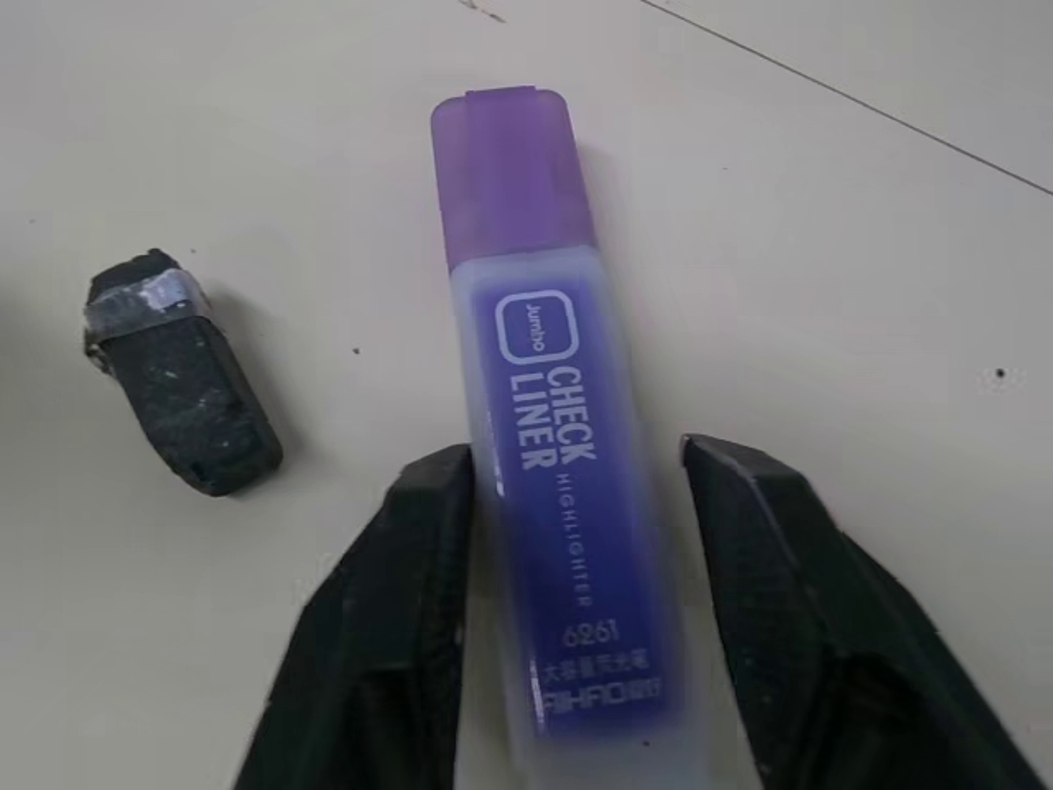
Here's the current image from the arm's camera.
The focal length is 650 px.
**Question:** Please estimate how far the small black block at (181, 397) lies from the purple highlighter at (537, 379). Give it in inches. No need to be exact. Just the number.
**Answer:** 2

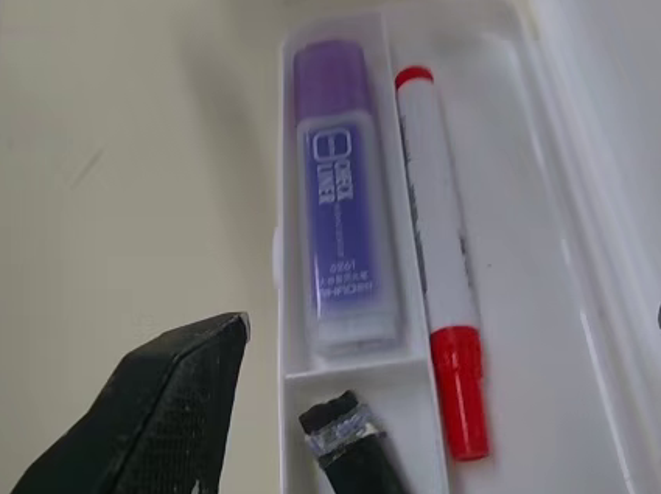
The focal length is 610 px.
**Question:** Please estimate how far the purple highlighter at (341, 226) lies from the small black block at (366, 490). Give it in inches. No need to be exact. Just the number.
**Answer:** 3

